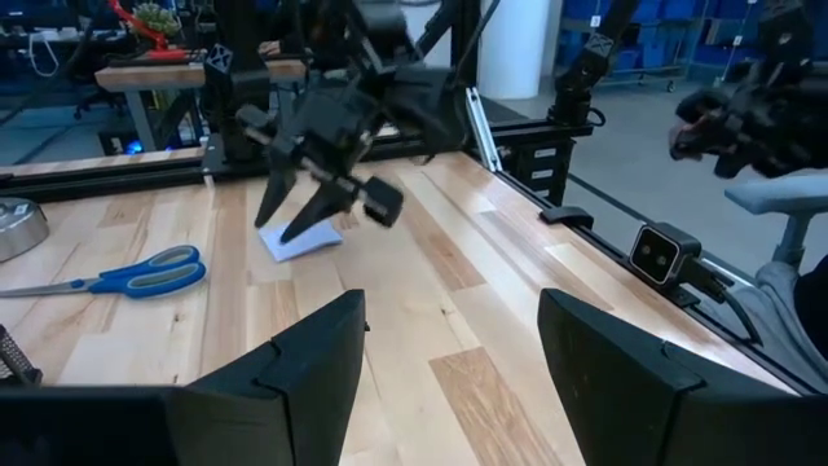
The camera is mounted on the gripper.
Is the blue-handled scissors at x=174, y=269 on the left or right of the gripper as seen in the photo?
Left.

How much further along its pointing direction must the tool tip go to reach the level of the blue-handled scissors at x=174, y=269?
About 0.27 meters.

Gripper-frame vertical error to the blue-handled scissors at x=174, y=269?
0.11 meters down.

